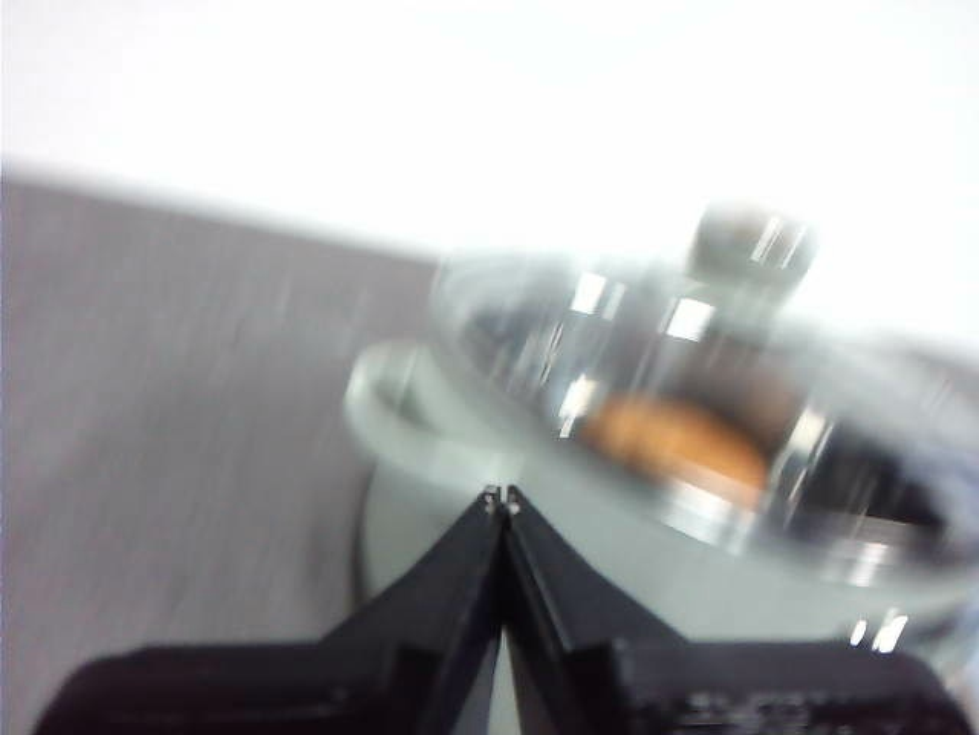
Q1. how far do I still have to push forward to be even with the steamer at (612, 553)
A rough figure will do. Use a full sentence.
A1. The gripper's remaining advance to be level with the steamer at (612, 553) is 6 cm.

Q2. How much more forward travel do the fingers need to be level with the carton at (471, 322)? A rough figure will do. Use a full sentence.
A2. I'd need a view that shows the carton, and this one doesn't.

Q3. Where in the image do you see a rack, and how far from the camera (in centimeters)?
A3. I don't see a rack.

